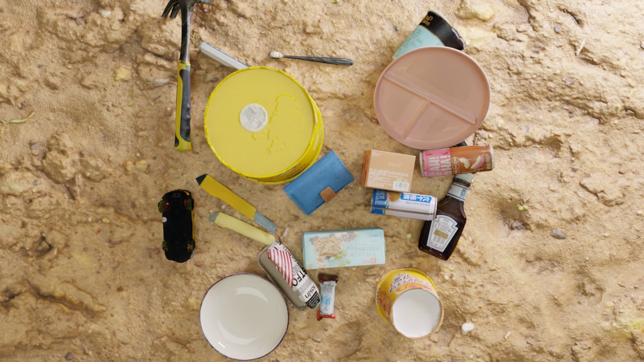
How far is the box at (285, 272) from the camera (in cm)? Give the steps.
Opposite edges: (265, 247), (315, 308)
Real span ≈ 16.7 cm
Span in pixels = √((315 − 265)² + (308 − 247)²) = 79 px
Focal length ≈ 460 px
Depth = focal length × real span / span in pixels = 460 × 16.7 / 79 = 97.2 cm
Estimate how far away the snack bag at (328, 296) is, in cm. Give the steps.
Opposite edges: (328, 274), (326, 318)
Real span ≈ 9.6 cm
Span in pixels = √((328 − 326)² + (318 − 274)²) = 44 px
Depth = focal length × real span / span in pixels = 460 × 9.6 / 44 = 100.4 cm
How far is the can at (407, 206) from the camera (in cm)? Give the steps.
Opposite edges: (370, 202), (436, 209)
Real span ≈ 14.0 cm
Span in pixels = √((436 − 370)² + (209 − 202)²) = 66 px
Depth = focal length × real span / span in pixels = 460 × 14.0 / 66 = 97.6 cm
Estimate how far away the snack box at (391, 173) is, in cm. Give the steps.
Opposite edges: (362, 167), (413, 174)
Real span ≈ 10.8 cm
Span in pixels = √((413 − 362)² + (174 − 167)²) = 51 px
Depth = focal length × real span / span in pixels = 460 × 10.8 / 51 = 97.4 cm
